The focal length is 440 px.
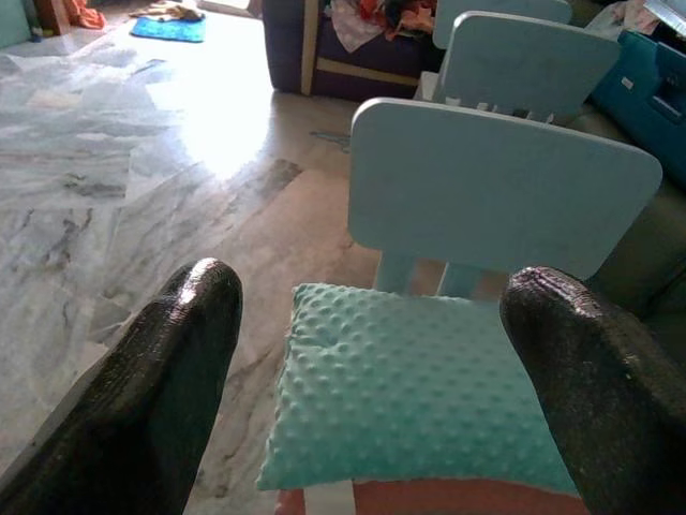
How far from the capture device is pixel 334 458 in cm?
42.8

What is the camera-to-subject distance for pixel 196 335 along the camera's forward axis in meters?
0.074

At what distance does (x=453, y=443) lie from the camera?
0.432 meters

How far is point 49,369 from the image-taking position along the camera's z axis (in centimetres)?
89.3

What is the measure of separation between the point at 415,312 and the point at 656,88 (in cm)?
88.1

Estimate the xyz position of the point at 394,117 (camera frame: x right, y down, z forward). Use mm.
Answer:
(53, -159, 502)

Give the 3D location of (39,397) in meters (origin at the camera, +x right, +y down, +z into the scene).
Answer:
(-0.614, 0.281, 0.850)

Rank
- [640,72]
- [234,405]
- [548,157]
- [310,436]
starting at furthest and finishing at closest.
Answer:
1. [640,72]
2. [234,405]
3. [548,157]
4. [310,436]

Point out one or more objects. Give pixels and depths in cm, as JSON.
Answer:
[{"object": "pillow", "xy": [418, 398], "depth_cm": 44.8}]

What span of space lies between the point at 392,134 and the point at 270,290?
721 millimetres

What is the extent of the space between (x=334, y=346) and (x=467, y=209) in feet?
0.798

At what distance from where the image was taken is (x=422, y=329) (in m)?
0.513

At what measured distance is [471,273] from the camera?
2.017 feet

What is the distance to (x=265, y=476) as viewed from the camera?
17.08 inches

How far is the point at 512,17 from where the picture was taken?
918mm

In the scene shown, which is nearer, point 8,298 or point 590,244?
point 590,244

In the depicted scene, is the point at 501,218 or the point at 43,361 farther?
the point at 43,361

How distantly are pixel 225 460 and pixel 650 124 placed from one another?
116.1 cm
